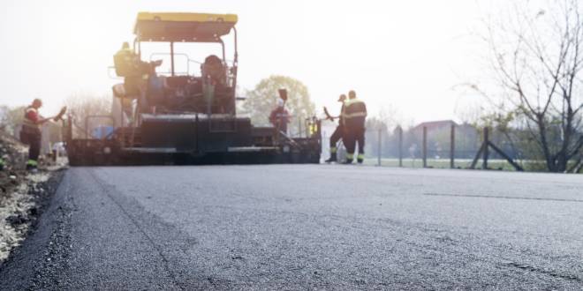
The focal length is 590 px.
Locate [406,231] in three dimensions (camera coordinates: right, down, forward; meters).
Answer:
(0.62, 0.46, 3.19)

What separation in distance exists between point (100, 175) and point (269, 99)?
32767 millimetres

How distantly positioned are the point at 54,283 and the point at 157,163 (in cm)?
1059

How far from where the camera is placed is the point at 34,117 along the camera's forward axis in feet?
39.9

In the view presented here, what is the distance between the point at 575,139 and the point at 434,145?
958cm

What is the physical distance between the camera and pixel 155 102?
40.8 feet

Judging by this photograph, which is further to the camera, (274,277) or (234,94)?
(234,94)

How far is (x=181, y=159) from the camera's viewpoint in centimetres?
1282

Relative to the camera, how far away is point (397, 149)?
21.2 m

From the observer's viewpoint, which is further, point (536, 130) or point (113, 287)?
point (536, 130)

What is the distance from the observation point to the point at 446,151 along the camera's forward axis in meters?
17.8

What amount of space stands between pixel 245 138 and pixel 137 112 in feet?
8.05

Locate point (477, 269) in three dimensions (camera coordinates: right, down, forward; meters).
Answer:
(0.72, 0.48, 2.30)

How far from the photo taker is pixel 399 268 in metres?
2.34

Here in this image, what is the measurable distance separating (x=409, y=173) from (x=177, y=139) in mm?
5307

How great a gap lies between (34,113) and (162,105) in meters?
2.61

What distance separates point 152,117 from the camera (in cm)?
1187

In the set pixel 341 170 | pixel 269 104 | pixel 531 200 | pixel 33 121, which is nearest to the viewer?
pixel 531 200

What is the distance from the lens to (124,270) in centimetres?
241

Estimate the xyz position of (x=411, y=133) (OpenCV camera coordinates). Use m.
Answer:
(5.15, -0.51, 25.42)

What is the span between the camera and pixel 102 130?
71.6ft

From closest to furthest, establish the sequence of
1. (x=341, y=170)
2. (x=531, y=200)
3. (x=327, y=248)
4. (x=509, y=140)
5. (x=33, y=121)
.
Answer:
1. (x=327, y=248)
2. (x=531, y=200)
3. (x=341, y=170)
4. (x=33, y=121)
5. (x=509, y=140)

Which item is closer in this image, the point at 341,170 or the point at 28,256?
the point at 28,256
